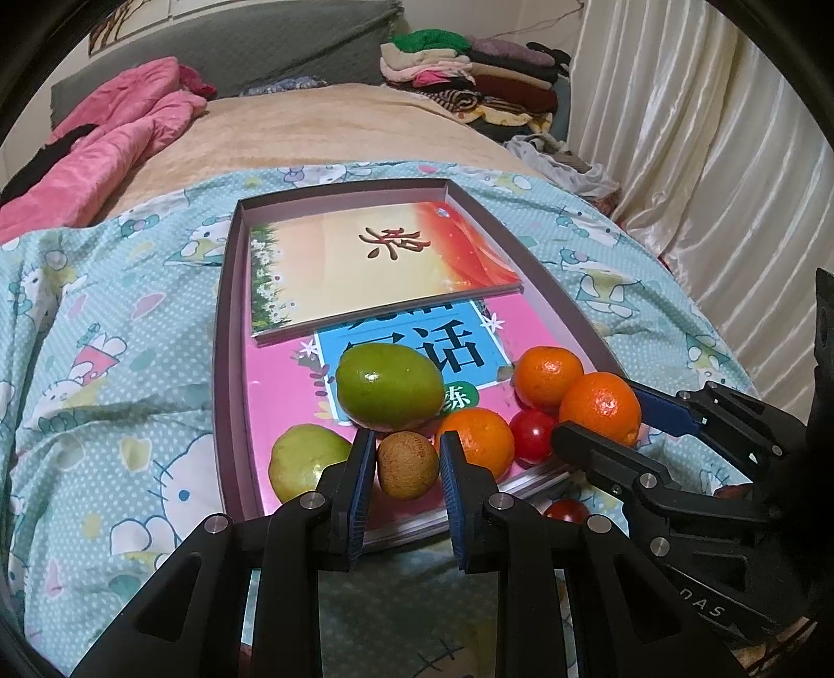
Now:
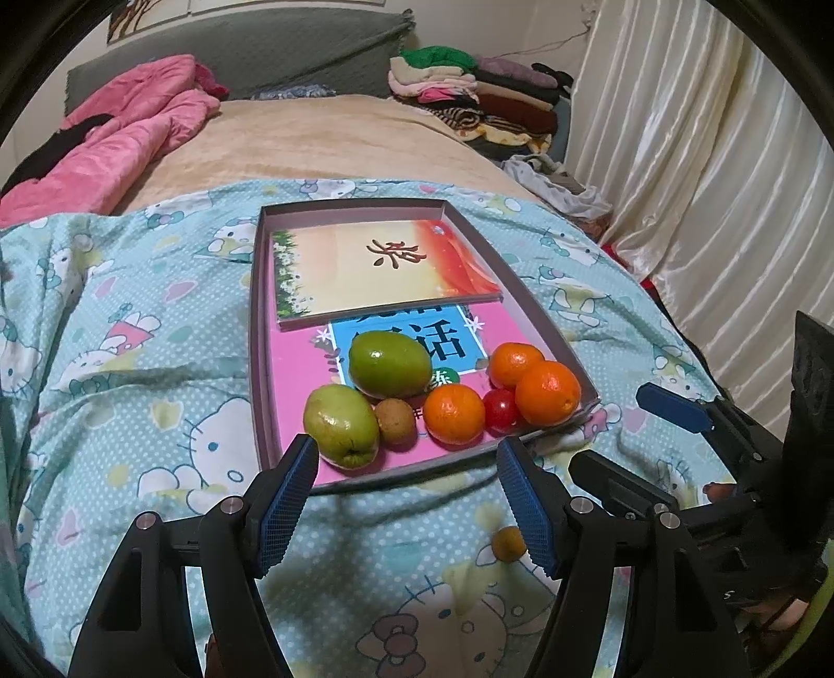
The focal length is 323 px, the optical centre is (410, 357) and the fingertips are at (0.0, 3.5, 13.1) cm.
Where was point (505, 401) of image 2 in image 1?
[538, 426]
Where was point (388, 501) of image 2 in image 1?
[391, 571]
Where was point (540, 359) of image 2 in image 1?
[578, 366]
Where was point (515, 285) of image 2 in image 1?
[537, 272]
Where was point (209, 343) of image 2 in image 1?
[174, 368]
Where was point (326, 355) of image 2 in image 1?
[311, 375]
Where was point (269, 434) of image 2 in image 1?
[245, 479]
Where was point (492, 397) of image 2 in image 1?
[522, 420]
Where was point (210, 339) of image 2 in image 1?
[175, 363]
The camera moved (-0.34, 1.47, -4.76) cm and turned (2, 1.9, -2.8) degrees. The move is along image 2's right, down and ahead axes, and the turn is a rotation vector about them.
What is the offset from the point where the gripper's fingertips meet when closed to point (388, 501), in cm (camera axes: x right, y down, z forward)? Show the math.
Match in image 1: (391, 571)
Lens distortion: too large to triangulate
Depth: about 15.4 cm
Right of the camera: about -1.2 cm
Down from the camera: about 7.4 cm
Offset = (right, down, depth) - fingertips = (-1.2, 7.4, 15.4) - (0.0, 3.5, 13.1) = (-1.2, 3.9, 2.3) cm
Between the fingers? no
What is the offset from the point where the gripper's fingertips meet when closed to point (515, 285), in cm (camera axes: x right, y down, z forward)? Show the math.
Match in image 1: (537, 272)
Lens distortion: too large to triangulate
Depth: about 28.6 cm
Right of the camera: about 9.8 cm
Down from the camera: about -6.7 cm
Offset = (right, down, depth) - fingertips = (9.8, -6.7, 28.6) - (0.0, 3.5, 13.1) = (9.8, -10.2, 15.5) cm
Between the fingers? no
